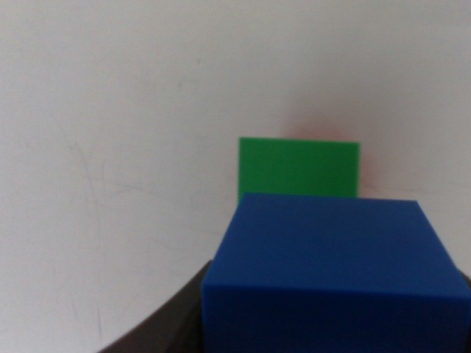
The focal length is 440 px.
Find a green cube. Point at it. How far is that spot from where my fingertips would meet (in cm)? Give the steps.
Where the fingertips would meet: pixel (322, 298), depth ~ 11.9 cm
Green cube: pixel (291, 167), depth ~ 21.1 cm
Ahead = object depth - fingertip depth = 21.1 - 11.9 = 9.2 cm
Right of the fingertips ~ -0.9 cm
Down from the fingertips ~ -3.8 cm
Straight-line distance = sqrt(ahead**2 + right**2 + down**2) = sqrt(9.2**2 + (-0.9)**2 + (-3.8)**2) = 10.0 cm
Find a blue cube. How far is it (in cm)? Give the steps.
Pixel: (335, 278)
Edge pixels: (207, 273), (459, 273)
Apparent size = 459 - 207 = 252 px
Real size ~ 5.7 cm
Distance = focal length * real size / apparent size = 440 * 5.7 / 252 = 10.0 cm
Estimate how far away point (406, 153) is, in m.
0.270
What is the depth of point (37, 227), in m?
0.291
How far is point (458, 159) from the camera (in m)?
0.267
